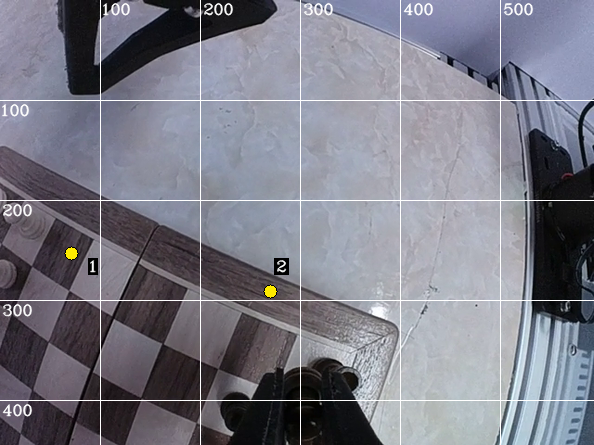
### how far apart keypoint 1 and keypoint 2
11.0 centimeters

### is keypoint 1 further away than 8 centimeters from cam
yes

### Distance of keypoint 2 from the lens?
16.2 centimeters

